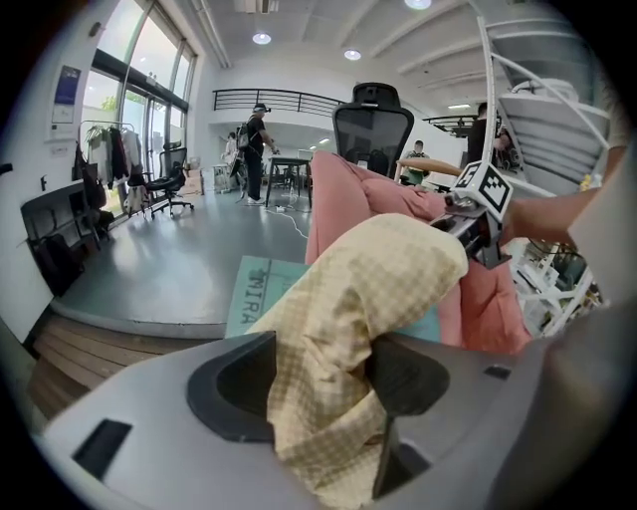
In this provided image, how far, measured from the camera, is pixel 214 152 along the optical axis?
4.431 metres

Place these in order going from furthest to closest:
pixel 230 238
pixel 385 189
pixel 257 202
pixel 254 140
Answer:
pixel 257 202 → pixel 254 140 → pixel 230 238 → pixel 385 189

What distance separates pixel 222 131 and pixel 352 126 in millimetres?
6924

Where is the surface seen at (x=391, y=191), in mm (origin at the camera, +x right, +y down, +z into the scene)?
(168, -147, 318)

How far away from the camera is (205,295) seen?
0.609 metres

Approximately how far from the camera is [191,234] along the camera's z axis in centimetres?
117.1

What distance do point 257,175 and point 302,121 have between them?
13.962 feet

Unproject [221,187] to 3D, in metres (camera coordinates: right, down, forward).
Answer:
(-2.776, -1.862, 3.558)

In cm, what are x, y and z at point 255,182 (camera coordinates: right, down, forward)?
(-111.0, -121.8, 230.0)

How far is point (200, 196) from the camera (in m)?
2.968

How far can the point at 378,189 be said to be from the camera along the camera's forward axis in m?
0.314

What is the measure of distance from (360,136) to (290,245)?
0.914 m

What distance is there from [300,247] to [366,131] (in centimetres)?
92.7

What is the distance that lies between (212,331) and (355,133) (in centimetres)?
131.6

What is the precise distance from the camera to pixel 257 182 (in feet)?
7.612

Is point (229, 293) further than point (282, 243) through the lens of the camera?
No

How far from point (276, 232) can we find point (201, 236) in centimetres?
70.4

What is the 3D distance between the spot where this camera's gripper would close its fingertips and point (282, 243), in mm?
1102

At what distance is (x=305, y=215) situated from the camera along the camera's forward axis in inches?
76.08

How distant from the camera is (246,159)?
2.046 meters

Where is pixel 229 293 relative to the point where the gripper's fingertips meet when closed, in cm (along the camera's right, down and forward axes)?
(-44.8, 13.8, 53.8)

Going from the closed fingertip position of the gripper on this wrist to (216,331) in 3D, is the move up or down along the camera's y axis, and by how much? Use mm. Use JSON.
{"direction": "down", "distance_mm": 260}

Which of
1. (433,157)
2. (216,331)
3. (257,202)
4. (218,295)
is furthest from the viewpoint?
(433,157)

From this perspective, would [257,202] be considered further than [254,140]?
Yes

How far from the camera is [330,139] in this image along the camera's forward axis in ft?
18.438

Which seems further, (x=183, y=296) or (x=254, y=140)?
(x=254, y=140)

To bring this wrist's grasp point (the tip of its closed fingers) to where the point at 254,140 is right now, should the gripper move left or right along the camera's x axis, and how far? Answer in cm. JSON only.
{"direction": "left", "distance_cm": 103.9}
